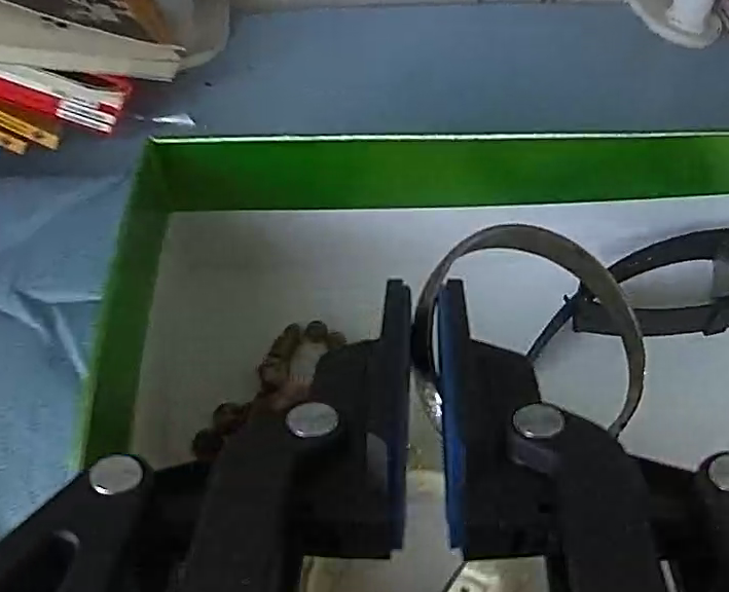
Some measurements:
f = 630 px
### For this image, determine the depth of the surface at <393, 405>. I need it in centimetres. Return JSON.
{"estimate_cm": 9.1}

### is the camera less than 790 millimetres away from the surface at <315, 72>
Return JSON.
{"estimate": true}

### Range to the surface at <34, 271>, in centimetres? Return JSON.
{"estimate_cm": 24.7}

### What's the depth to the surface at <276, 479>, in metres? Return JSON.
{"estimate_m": 0.075}

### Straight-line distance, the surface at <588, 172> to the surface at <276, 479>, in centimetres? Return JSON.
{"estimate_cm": 17.8}

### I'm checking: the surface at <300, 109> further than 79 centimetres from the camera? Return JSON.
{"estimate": false}

